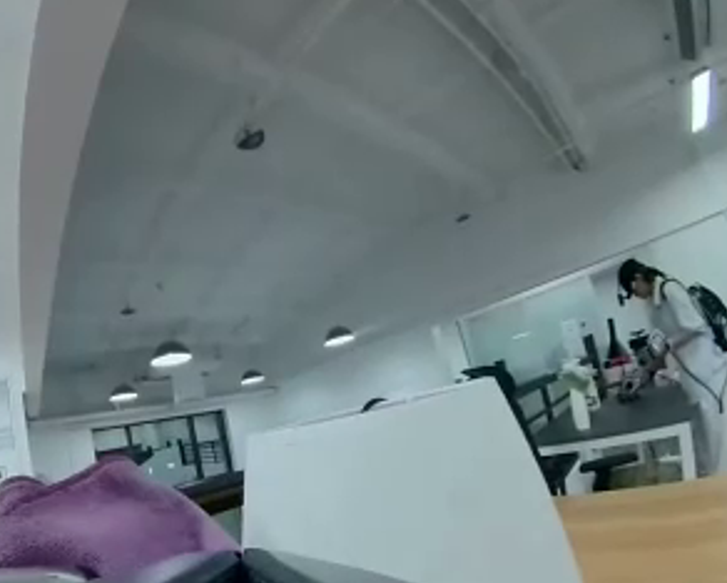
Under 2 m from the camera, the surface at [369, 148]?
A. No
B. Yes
A.
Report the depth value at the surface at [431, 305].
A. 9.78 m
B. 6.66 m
B.
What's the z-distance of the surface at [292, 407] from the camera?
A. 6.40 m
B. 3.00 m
A.
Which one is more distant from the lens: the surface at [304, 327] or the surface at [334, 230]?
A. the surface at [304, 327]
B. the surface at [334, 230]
A.
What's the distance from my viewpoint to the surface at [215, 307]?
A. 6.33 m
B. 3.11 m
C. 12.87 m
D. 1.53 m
A.
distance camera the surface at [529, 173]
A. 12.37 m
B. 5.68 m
B.
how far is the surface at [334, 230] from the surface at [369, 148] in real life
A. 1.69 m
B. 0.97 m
A.
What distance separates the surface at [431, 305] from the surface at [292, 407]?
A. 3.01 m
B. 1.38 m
A.
